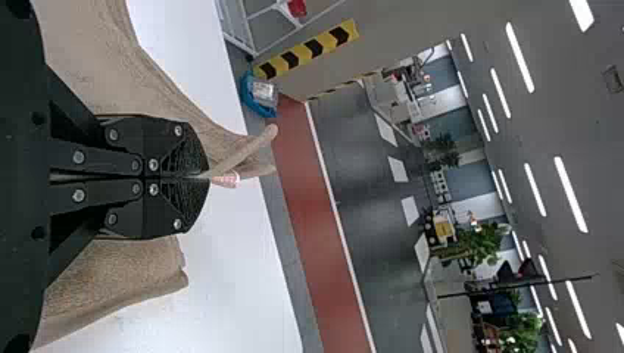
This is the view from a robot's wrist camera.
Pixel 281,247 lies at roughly 2.06 metres from the camera.
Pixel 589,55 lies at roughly 3.36 metres from the camera.
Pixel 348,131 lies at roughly 4.44 metres from the camera.
